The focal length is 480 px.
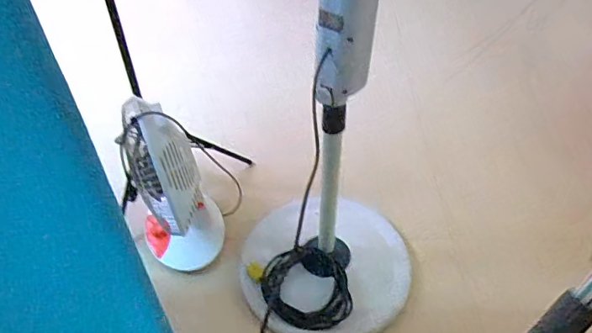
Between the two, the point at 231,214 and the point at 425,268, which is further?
the point at 231,214

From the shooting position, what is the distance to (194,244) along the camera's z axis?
1.087 m

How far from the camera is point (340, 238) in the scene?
3.514 ft

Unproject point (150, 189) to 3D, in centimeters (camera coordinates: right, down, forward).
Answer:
(-31.6, 5.0, 103.5)

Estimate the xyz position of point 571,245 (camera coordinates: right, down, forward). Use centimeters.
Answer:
(59.0, 16.8, 101.9)

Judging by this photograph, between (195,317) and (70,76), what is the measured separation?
2.076 meters

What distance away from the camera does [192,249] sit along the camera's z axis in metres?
1.089

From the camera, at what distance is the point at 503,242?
41.22 inches

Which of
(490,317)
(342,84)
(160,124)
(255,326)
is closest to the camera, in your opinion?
(342,84)

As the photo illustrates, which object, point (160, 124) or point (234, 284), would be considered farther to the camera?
point (234, 284)

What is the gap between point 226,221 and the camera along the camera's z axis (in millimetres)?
1146

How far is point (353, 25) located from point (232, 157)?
66.6 centimetres

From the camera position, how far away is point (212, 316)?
41.91 inches

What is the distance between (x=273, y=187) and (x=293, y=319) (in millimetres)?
397

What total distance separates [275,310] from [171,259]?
10.87 inches

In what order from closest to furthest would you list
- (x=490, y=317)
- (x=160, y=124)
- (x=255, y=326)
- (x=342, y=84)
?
1. (x=342, y=84)
2. (x=160, y=124)
3. (x=490, y=317)
4. (x=255, y=326)

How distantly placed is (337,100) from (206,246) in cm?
53.6

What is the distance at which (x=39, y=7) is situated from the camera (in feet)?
6.789

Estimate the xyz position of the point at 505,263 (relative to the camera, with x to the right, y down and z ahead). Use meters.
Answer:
(0.455, 0.211, 1.032)

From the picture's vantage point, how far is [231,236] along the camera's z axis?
45.01 inches

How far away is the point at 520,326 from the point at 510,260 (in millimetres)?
137

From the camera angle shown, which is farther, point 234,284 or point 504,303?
point 234,284

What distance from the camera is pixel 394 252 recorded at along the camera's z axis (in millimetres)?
1064
